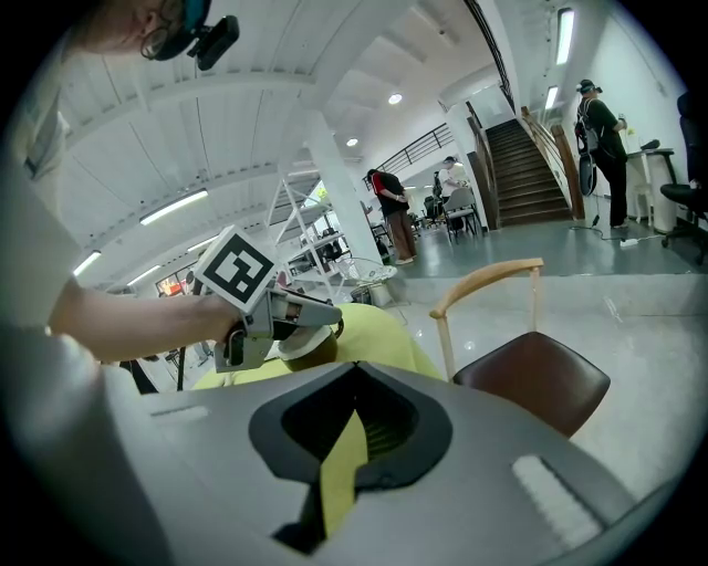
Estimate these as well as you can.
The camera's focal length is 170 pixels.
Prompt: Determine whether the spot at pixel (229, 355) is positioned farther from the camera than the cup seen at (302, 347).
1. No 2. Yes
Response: 1.

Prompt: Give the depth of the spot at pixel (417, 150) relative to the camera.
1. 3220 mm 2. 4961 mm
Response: 2.

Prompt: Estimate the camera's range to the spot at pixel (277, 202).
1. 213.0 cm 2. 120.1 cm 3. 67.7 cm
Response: 1.

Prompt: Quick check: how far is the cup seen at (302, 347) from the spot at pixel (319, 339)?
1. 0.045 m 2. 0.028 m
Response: 2.

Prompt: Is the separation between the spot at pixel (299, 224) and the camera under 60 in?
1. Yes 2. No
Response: 2.

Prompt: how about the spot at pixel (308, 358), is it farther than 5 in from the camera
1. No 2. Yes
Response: 2.

